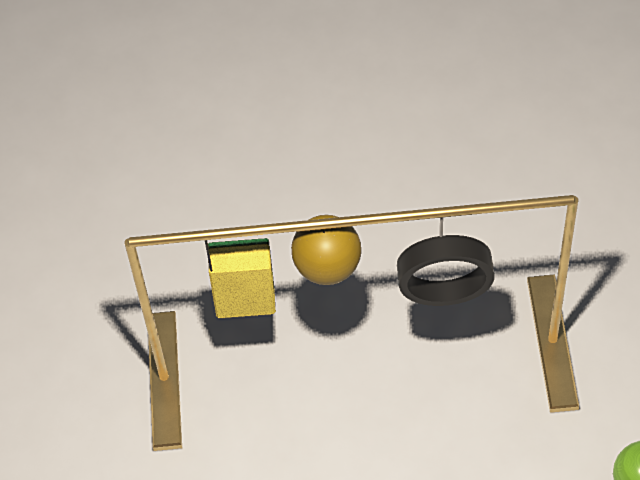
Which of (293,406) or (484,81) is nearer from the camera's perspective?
(293,406)

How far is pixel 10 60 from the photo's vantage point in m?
2.081

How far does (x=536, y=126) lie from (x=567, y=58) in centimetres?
10.6

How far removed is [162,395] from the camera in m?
1.821

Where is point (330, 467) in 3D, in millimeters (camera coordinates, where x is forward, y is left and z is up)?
(1782, -11, -233)

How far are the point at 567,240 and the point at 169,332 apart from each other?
45.6 centimetres

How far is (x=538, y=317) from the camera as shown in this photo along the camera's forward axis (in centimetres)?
185.1

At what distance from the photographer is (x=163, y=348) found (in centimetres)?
185.0

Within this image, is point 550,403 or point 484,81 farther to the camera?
point 484,81

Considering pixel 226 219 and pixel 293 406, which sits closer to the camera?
pixel 293 406

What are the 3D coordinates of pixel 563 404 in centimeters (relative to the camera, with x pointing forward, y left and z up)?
(179.5, -25.2, -17.0)

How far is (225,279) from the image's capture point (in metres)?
1.671

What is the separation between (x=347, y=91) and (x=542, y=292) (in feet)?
1.156

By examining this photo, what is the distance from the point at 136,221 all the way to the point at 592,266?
0.509m

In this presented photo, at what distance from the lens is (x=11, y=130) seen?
2.026 metres

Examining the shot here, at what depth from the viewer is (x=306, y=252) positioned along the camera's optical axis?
1.621 m

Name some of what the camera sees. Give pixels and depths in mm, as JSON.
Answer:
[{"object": "sponge", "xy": [242, 278], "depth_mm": 1672}]

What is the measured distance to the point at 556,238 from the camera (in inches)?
75.44
